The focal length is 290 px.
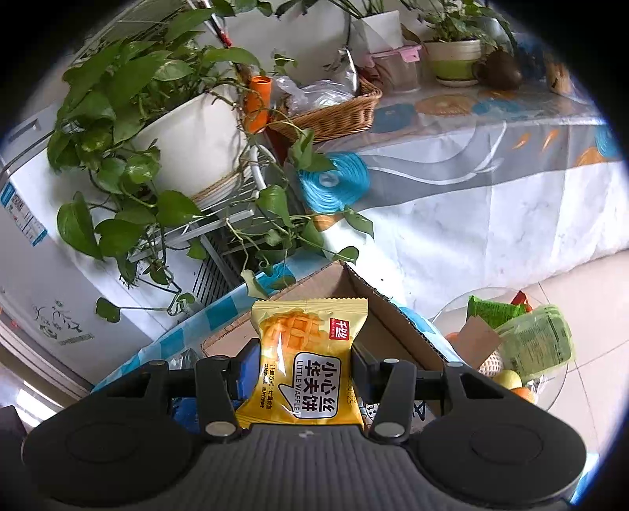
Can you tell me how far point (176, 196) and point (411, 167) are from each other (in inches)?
12.65

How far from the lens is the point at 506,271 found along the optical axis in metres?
0.52

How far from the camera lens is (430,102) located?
45.3cm

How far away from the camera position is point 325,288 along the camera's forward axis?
0.34 metres

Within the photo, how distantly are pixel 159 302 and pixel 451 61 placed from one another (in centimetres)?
78.0

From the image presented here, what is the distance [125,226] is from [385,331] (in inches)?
13.11

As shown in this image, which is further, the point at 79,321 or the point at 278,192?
the point at 79,321

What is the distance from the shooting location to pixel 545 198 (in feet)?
1.29

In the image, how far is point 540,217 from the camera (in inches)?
16.65

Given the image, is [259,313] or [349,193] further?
[349,193]

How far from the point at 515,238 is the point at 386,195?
29.4 cm

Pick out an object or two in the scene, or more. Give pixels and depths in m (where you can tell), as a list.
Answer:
- round glass table (556, 381)
- yellow waffle packet (311, 346): 0.125 m

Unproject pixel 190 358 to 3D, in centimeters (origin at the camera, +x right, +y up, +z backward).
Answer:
(-17.2, -13.1, -39.8)

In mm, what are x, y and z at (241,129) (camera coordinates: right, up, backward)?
(-96, 210, -393)

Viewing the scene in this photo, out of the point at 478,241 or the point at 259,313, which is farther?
the point at 478,241

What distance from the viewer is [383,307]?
0.984 ft

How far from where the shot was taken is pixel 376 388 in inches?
3.59

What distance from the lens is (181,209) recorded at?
1.010 feet
